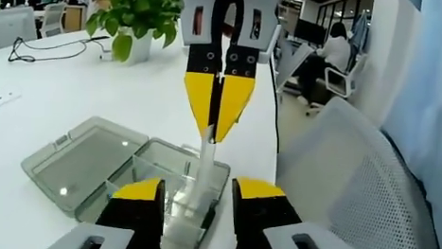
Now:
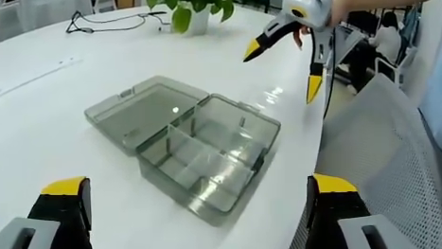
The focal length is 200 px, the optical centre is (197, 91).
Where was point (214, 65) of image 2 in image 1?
[156, 98]
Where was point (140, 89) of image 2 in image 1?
[77, 134]
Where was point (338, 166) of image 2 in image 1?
[297, 197]
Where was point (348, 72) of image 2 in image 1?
[298, 84]
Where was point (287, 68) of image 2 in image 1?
hidden
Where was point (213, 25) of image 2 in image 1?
[155, 51]
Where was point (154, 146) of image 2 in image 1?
[94, 205]
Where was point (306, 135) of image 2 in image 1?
[259, 169]
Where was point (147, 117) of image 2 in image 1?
[84, 170]
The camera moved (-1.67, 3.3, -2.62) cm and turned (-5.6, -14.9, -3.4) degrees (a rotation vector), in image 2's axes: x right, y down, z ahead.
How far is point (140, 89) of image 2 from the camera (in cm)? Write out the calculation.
Same point in image 1: (77, 134)
Lens distortion: too large to triangulate
Estimated depth ≈ 32.9 cm
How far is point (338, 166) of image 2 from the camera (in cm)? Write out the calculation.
Same point in image 1: (297, 197)
Lens distortion: too large to triangulate
Estimated depth ≈ 24.0 cm
